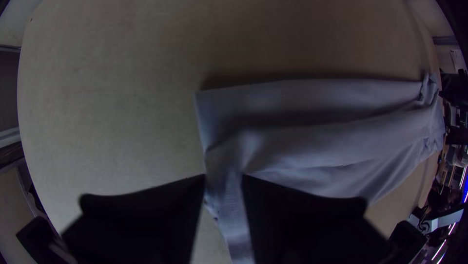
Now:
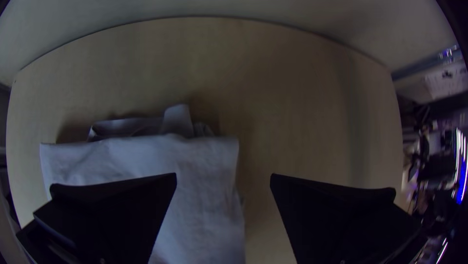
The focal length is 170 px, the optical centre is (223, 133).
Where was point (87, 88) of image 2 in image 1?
out of view
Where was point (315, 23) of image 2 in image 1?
out of view
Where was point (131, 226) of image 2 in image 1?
on the gripper
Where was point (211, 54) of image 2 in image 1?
out of view
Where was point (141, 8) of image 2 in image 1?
out of view
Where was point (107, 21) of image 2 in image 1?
out of view
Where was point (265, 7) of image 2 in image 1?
out of view
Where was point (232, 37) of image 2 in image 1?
out of view
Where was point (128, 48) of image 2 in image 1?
out of view
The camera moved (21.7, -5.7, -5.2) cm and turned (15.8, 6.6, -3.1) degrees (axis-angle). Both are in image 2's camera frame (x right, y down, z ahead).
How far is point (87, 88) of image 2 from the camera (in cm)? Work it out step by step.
Same point in image 1: out of view, so can't triangulate
Depth by eye ≈ 19.8 cm
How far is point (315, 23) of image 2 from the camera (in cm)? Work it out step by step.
Same point in image 1: out of view, so can't triangulate
Depth by eye ≈ 25.6 cm
